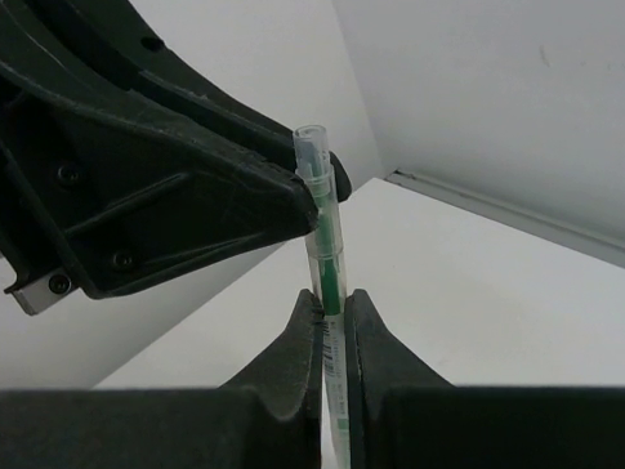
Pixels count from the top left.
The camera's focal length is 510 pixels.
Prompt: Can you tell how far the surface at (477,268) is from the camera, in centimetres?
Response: 61.4 cm

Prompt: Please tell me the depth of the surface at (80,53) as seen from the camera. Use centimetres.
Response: 15.9 cm

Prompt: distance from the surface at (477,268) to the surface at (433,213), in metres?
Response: 0.136 m

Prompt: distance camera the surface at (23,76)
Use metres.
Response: 0.134 m

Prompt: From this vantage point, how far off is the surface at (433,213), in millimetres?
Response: 725 mm

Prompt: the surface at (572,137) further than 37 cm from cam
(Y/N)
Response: Y

